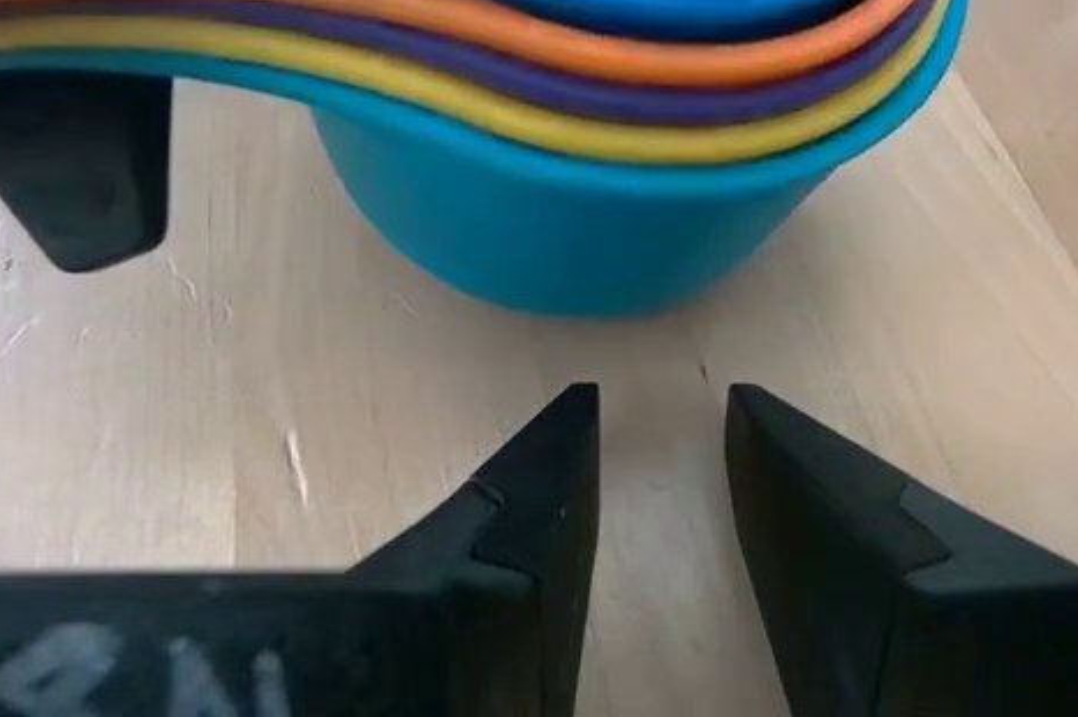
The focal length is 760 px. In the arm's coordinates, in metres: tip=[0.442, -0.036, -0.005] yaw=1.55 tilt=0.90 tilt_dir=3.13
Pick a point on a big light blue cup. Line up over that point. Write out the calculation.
Big light blue cup: at (556, 209)
Going straight down, the gripper lands at: (669, 441)
Offset right in the image ≈ -0.015 m
Offset up in the image ≈ 0.010 m
Image right, in the arm's axes = (cos(yaw), sin(yaw)) = (cos(1.55), sin(1.55)) = (0.021, 1.000)
Image up, in the arm's axes = (-sin(yaw), cos(yaw)) = (-1.000, 0.021)
Move = offset right * image right + offset up * image up = -0.015 * (0.021, 1.000) + 0.010 * (-1.000, 0.021) = (-0.010, -0.015) m
Target = tip + move = (0.442, -0.036) + (-0.010, -0.015) = (0.432, -0.051) m
Length of the move = sqrt((-0.010)^2 + (-0.015)^2) = 0.018 m
Lined up before the move (within 0.02 m)? 0.018 < 0.02, so yes
